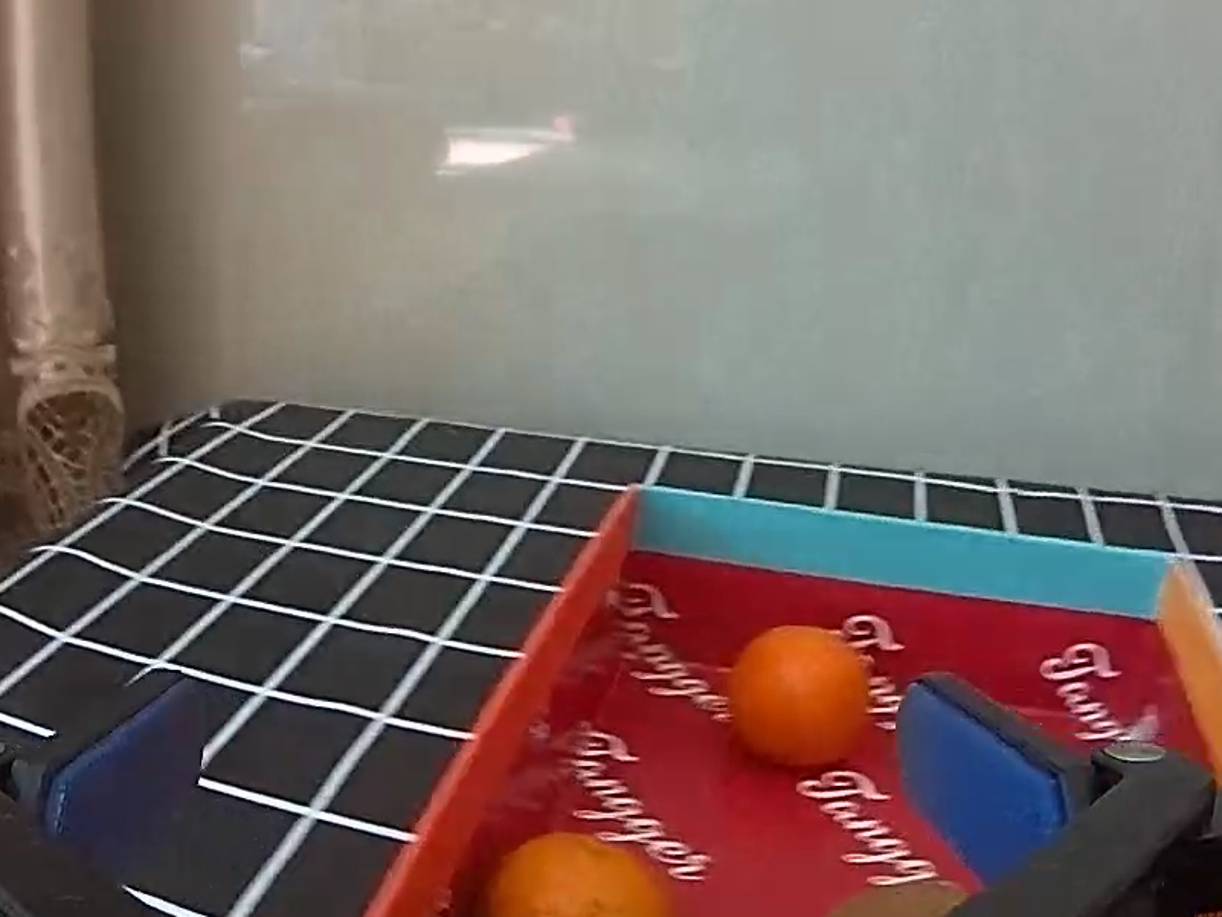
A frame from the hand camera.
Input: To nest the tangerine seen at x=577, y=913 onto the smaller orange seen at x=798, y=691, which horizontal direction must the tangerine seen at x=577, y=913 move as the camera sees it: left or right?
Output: Right.
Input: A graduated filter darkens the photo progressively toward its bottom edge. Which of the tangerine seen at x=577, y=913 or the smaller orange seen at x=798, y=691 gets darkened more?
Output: The tangerine.
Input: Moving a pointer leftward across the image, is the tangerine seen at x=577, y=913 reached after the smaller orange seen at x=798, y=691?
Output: Yes.
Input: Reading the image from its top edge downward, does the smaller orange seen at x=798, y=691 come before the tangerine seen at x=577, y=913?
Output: Yes.
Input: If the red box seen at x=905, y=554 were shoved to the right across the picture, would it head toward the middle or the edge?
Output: The edge.
